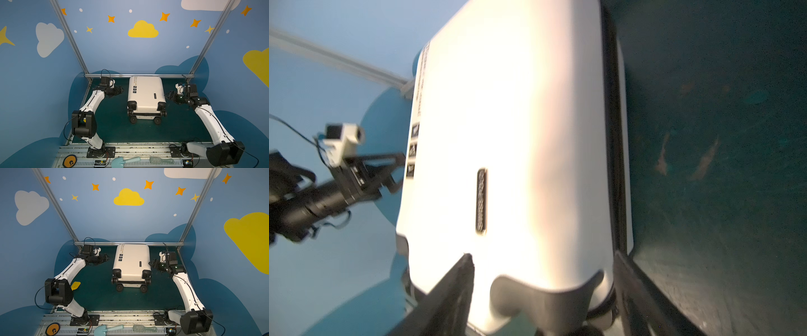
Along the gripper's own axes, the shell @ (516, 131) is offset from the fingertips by 1.7 centimetres to the left, 3.5 centimetres up and 8.7 centimetres forward.
